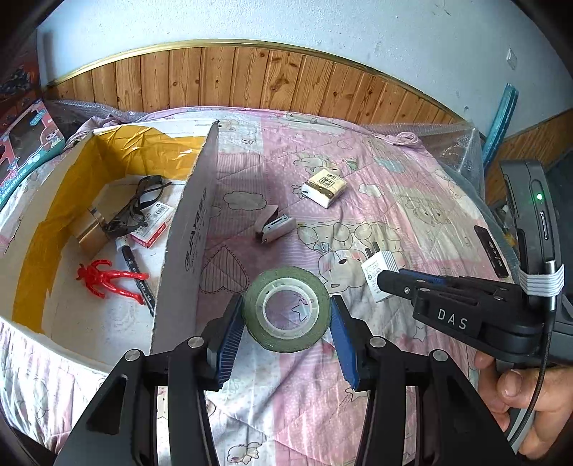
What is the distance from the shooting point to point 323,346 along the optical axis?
223 millimetres

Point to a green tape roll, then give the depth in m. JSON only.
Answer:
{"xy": [286, 340], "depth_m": 0.107}

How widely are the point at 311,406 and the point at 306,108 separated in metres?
0.704

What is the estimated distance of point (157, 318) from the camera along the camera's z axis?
0.100m

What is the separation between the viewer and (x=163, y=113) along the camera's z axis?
484 mm

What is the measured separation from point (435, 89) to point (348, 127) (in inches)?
15.66

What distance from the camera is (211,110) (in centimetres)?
51.6

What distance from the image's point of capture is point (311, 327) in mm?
111

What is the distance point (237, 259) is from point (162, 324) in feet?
0.547

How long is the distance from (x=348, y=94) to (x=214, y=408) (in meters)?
0.774

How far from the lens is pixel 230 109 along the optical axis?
0.533m

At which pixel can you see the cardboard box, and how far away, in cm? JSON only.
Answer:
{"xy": [186, 229], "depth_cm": 17.1}

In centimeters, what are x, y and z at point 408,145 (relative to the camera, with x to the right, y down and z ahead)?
(42.5, -33.9, 62.8)

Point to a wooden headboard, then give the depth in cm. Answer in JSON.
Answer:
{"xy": [250, 79], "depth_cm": 48.2}

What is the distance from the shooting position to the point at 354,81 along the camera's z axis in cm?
51.0

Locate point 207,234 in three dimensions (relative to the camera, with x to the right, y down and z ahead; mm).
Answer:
(-108, -12, 287)

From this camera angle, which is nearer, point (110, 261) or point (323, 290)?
point (323, 290)

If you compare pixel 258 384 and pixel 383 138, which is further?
pixel 383 138

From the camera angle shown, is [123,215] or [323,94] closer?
[123,215]

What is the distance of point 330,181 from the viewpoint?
1.225 feet
